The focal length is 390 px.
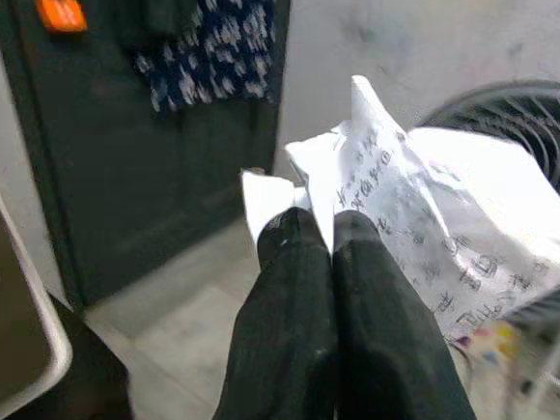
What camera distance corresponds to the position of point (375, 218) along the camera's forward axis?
0.112 meters

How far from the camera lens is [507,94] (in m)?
0.377

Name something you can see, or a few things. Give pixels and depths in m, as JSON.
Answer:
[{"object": "crumpled paper", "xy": [434, 222], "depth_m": 0.103}]

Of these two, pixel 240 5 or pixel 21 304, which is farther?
pixel 240 5

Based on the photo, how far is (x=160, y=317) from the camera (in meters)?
1.049

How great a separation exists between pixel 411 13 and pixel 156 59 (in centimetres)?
66.3

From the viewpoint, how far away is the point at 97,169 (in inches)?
35.67

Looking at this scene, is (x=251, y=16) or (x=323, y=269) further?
(x=251, y=16)

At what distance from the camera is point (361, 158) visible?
0.364 ft

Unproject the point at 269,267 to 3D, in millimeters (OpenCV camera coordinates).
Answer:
(-2, 11, 72)

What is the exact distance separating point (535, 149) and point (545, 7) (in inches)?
27.87

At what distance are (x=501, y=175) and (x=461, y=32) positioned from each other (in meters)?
1.052

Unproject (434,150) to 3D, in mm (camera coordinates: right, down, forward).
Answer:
(43, -16, 107)

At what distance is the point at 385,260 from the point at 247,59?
105.5 cm

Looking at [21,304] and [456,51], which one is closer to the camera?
[21,304]

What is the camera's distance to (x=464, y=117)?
40.0 centimetres

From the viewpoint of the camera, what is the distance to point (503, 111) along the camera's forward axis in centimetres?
38.3

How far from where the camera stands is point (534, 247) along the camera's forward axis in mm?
92
